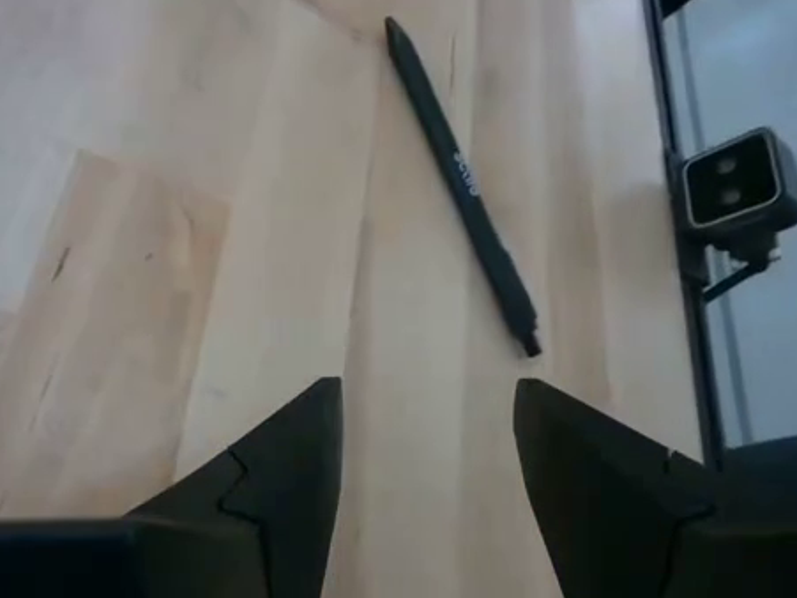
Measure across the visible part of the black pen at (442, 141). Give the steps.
Real size ≈ 14.5 cm
Endpoints: (388, 18), (537, 354)
Size in the image = sqrt((537 - 388)^2 + (354 - 18)^2) = 368 px
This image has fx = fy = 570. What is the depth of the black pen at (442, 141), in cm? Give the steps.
Distance = focal length * real size / size in the image = 570 * 14.5 / 368 = 22.5 cm
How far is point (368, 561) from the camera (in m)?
0.163
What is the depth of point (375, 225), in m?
0.200
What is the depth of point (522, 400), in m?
0.102
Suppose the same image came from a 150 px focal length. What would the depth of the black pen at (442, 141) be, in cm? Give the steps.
Distance = focal length * real size / size in the image = 150 * 14.5 / 368 = 5.9 cm
